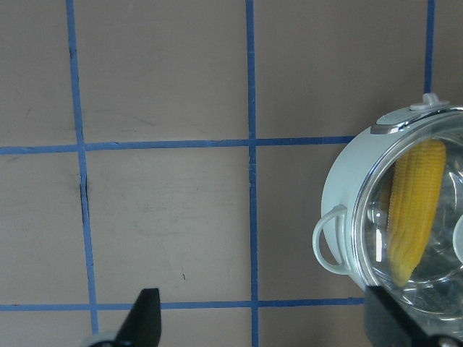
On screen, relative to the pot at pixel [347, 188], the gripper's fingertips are lower.
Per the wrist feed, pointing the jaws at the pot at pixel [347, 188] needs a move up.
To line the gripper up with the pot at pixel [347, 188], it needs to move 0.113 m to the right.
